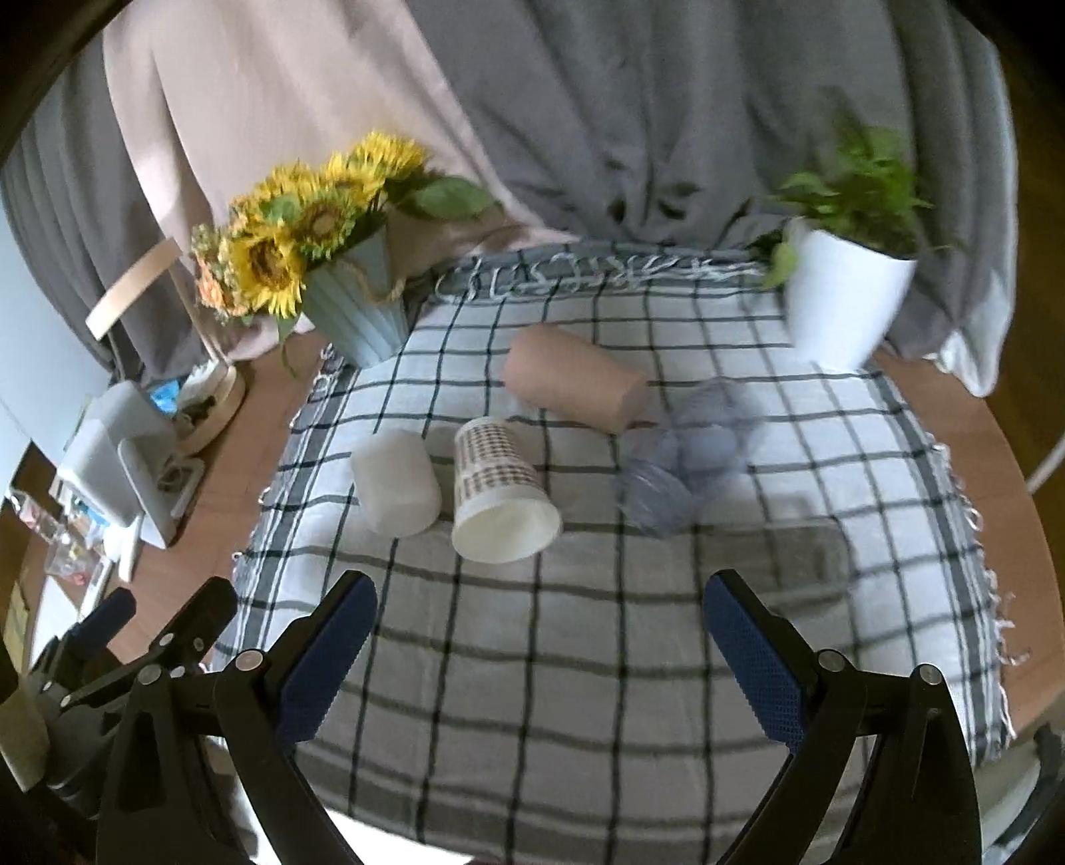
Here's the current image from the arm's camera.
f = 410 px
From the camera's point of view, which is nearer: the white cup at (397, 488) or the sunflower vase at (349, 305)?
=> the white cup
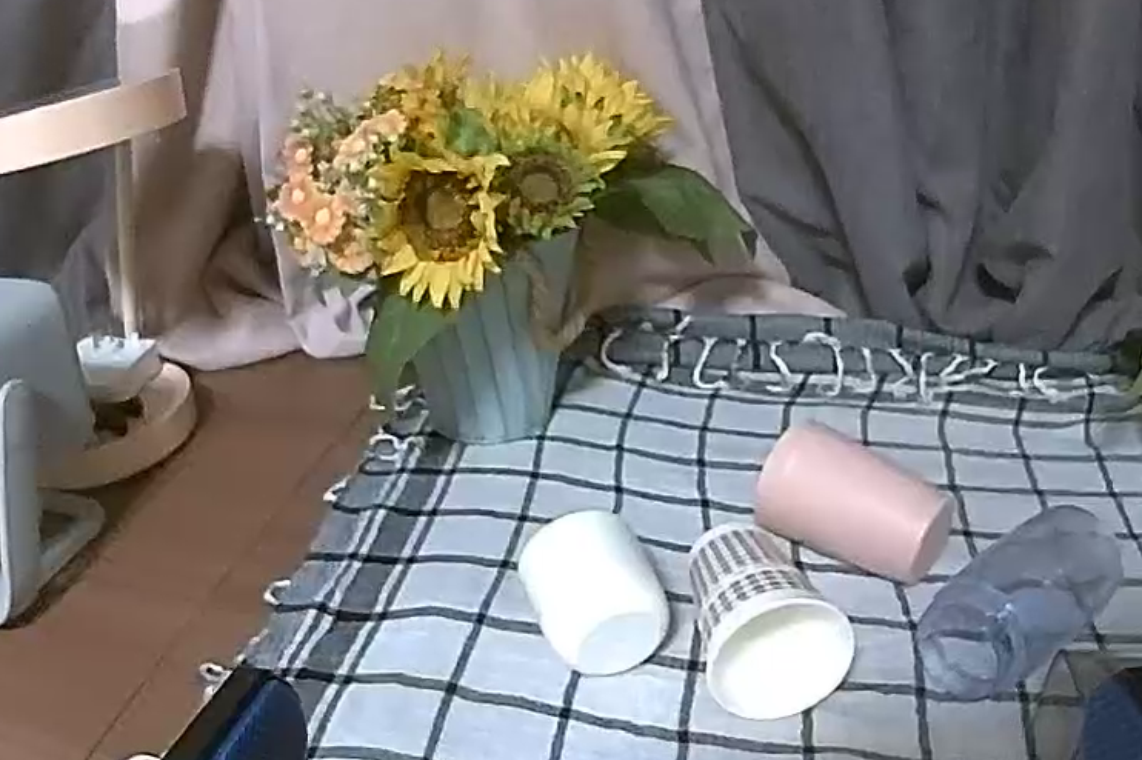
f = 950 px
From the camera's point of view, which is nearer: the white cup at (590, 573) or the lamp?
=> the white cup
